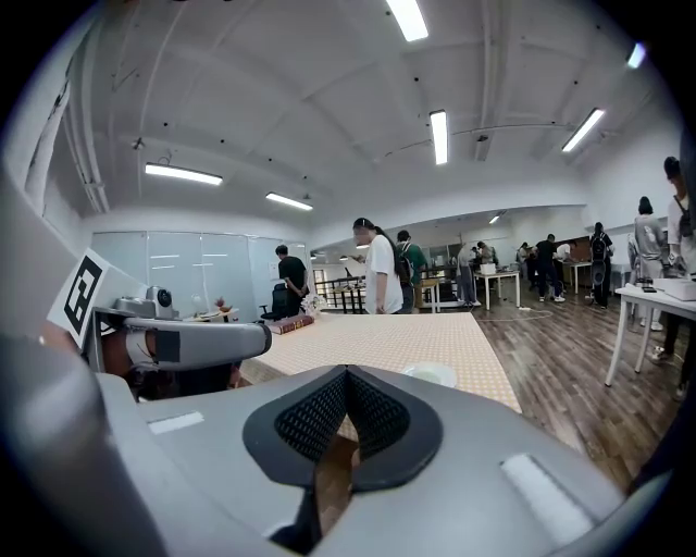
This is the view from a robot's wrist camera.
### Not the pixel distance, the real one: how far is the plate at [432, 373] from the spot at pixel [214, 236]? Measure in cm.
422.8 cm.

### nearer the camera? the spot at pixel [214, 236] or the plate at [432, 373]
The plate at [432, 373].

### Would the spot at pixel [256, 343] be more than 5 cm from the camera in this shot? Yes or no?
Yes.

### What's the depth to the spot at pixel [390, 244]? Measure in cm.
136.0 cm.

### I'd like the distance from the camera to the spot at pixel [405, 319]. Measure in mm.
966 mm.

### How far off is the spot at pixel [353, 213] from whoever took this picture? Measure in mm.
4336 mm.

